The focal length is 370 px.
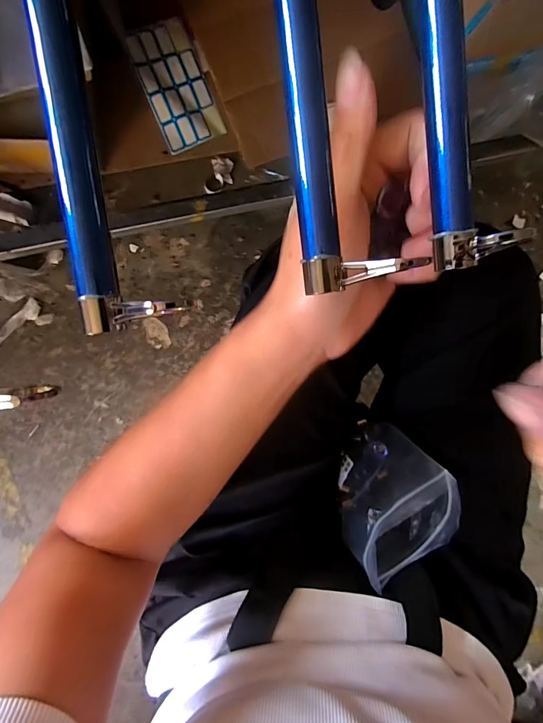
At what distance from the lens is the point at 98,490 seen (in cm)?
22.8

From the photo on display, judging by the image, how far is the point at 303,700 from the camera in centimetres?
20.4

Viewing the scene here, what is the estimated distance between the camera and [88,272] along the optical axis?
107 mm

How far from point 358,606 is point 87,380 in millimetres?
839

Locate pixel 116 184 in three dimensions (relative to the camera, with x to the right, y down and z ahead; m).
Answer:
(-0.363, -0.415, 0.853)

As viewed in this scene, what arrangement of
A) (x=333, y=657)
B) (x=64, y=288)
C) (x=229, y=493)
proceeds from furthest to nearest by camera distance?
1. (x=64, y=288)
2. (x=229, y=493)
3. (x=333, y=657)

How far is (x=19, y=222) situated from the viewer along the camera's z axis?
819 millimetres

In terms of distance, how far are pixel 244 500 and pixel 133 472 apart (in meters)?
0.14

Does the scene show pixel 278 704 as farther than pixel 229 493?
No

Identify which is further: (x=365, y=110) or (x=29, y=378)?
(x=29, y=378)

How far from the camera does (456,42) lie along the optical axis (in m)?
0.11

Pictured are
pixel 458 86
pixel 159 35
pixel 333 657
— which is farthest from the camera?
pixel 159 35

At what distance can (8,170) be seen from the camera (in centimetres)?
65.0

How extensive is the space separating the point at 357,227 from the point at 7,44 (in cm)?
68.5

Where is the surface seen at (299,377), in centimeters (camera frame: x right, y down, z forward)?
(1.6, 0.9, 20.6)

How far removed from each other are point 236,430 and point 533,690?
4.909 ft

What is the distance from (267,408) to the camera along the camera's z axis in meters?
0.22

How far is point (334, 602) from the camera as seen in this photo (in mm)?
283

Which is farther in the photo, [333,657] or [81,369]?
[81,369]

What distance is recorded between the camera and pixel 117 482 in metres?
0.23

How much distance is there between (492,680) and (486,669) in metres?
0.02

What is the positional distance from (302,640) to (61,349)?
2.695 ft

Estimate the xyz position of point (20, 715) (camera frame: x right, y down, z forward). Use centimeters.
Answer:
(-10.2, 14.5, 14.9)
